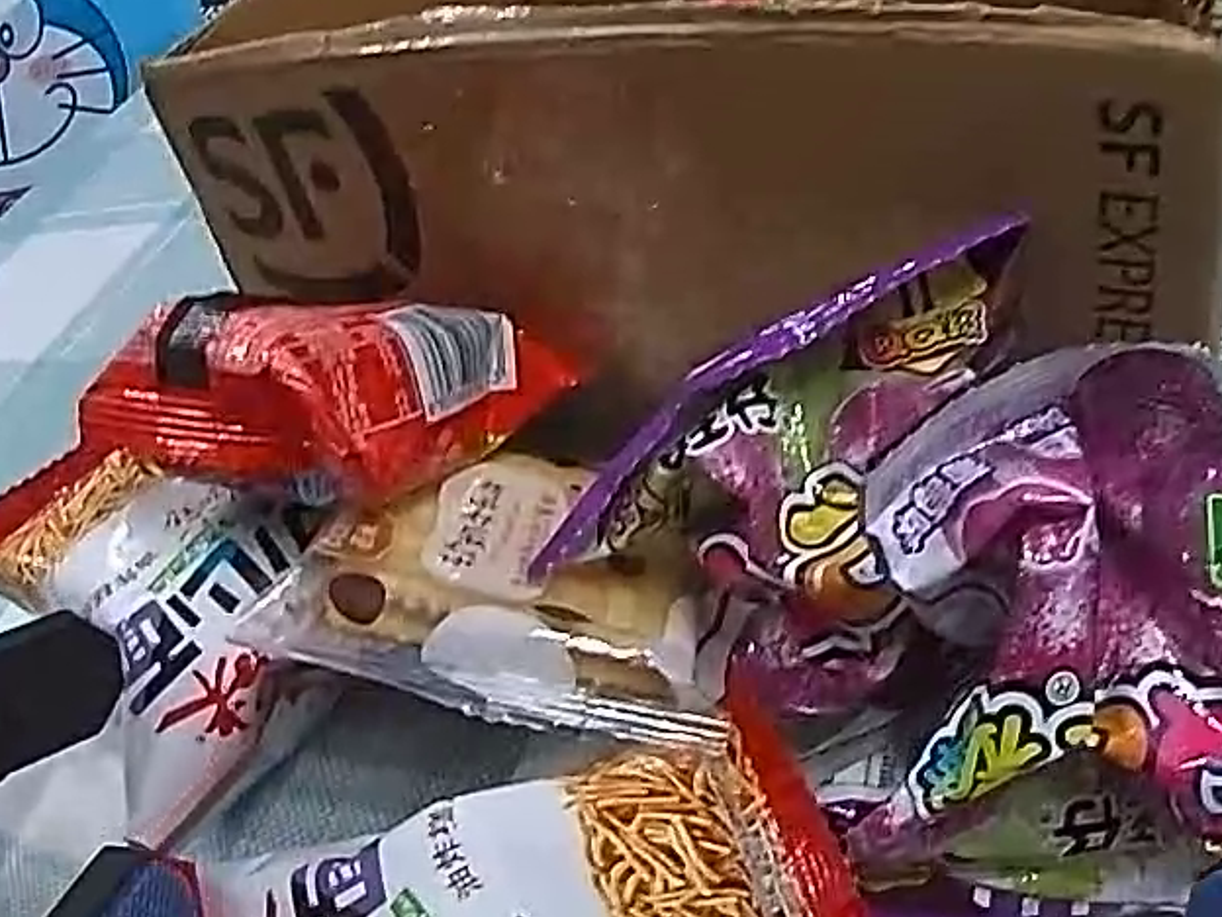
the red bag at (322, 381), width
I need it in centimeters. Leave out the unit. 3.4
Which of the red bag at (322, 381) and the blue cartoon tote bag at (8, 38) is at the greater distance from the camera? blue cartoon tote bag
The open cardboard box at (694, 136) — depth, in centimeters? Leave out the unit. 19.7
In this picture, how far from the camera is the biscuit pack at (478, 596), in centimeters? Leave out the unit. 19.2
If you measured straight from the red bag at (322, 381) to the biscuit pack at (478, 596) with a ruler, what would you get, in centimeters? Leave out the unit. 4.3
